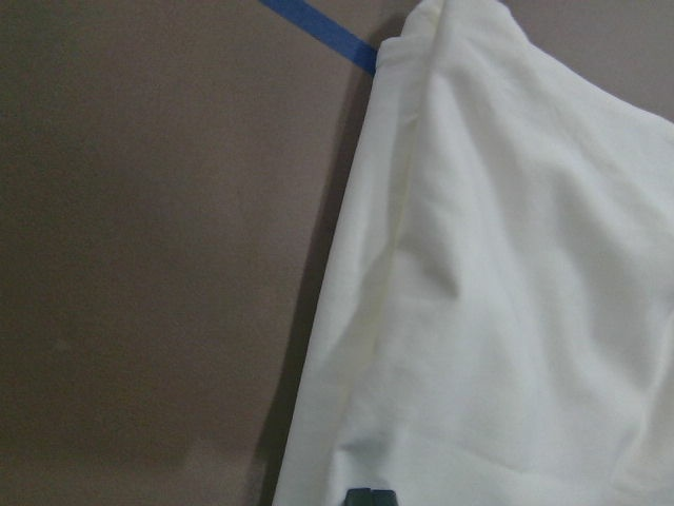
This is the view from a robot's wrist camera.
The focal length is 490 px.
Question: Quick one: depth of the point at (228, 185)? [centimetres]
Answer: 17

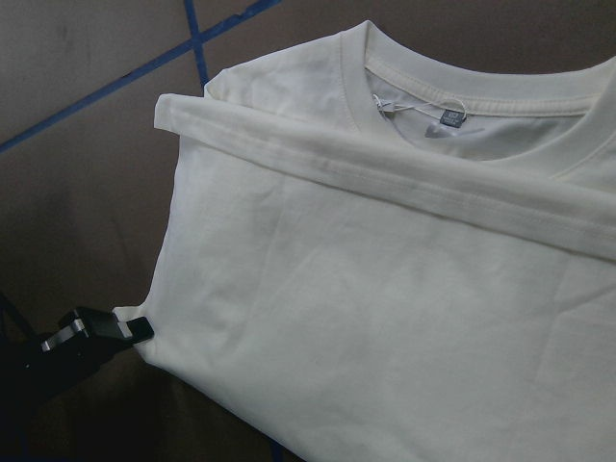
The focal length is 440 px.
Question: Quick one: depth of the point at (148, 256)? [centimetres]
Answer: 44

